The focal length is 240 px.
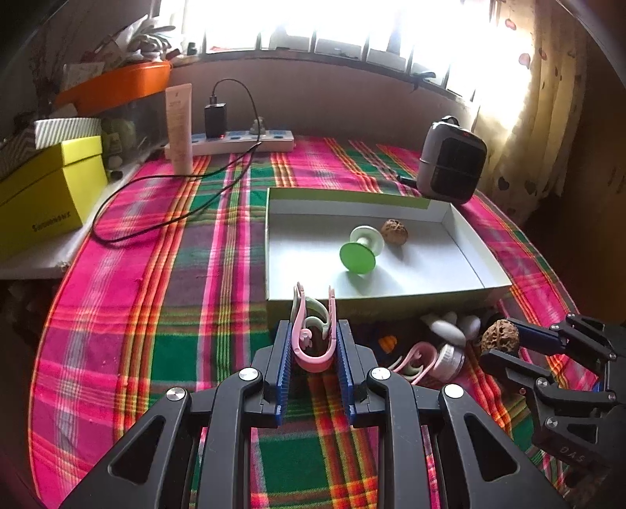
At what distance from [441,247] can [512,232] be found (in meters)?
0.253

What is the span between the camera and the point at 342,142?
51.1 cm

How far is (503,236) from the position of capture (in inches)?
12.96

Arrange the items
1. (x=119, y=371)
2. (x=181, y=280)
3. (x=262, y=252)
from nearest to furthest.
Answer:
(x=119, y=371), (x=181, y=280), (x=262, y=252)

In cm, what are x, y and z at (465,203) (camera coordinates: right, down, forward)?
(29.1, -12.0, 38.6)

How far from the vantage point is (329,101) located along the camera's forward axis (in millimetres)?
518

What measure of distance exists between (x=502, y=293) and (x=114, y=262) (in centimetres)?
40.3

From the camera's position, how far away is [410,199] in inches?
10.76

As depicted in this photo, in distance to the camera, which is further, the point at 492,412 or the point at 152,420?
the point at 492,412

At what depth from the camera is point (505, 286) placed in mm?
184

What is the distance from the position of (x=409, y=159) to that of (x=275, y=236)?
447 millimetres

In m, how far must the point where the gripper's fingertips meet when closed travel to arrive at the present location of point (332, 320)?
0.019

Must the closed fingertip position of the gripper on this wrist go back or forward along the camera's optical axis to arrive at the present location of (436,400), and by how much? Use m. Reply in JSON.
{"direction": "back", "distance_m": 0.064}

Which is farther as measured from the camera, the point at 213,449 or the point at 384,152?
the point at 384,152

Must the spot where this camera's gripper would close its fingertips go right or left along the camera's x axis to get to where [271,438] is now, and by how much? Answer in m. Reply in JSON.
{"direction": "left", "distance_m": 0.025}

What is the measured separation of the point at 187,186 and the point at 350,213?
23.0 centimetres

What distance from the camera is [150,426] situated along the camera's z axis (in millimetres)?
49

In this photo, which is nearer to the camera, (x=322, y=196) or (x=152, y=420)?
(x=152, y=420)

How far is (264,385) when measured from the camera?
0.075 meters

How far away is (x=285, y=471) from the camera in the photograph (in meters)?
0.103

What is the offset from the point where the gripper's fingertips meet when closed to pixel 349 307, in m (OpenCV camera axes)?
(0.024, -0.007, 0.030)

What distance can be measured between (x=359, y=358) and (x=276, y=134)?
0.455 meters

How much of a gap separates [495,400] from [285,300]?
19.6 centimetres

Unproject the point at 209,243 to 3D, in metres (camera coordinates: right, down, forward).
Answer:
(-0.104, -0.023, 0.225)

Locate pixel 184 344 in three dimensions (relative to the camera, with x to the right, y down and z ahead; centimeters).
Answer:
(-9.3, 5.7, 15.1)

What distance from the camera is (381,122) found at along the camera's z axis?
0.572 metres

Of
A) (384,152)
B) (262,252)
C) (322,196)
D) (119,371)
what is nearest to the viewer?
(119,371)
